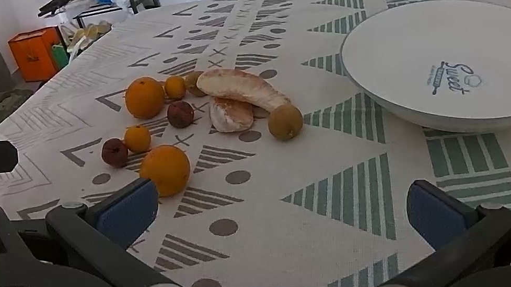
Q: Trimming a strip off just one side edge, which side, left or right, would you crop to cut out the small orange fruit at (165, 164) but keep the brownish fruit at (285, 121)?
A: left
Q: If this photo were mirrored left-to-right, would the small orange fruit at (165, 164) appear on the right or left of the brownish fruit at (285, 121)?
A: right
